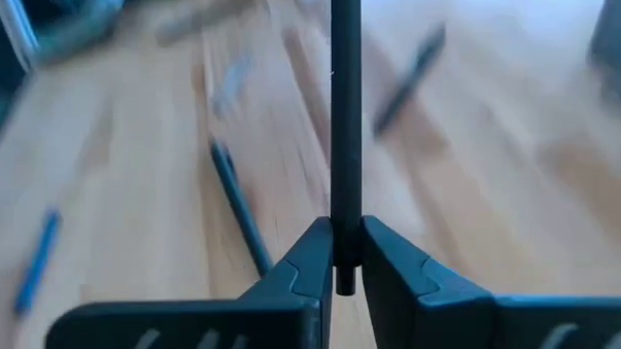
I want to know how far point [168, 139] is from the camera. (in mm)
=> 300 millimetres
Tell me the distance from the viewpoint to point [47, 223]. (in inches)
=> 10.4 inches
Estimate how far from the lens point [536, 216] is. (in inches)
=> 7.6 inches
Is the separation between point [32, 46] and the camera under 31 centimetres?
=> No
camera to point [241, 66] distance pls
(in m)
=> 0.350 metres
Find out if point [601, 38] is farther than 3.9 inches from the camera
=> Yes
